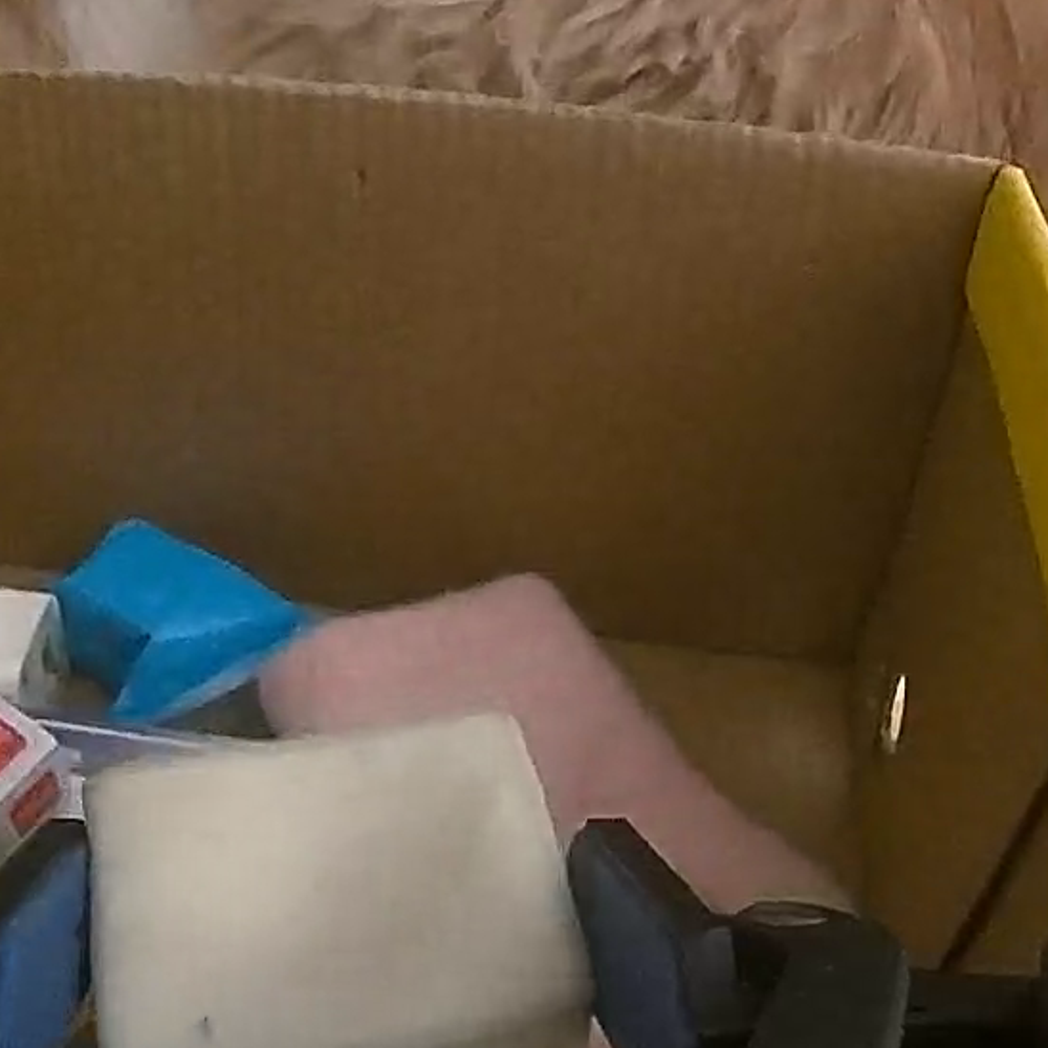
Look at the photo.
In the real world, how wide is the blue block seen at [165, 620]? 0.033m
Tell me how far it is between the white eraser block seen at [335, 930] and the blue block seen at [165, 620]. 0.141m
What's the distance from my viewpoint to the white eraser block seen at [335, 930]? 0.122m
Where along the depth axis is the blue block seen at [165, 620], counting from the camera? 0.259m
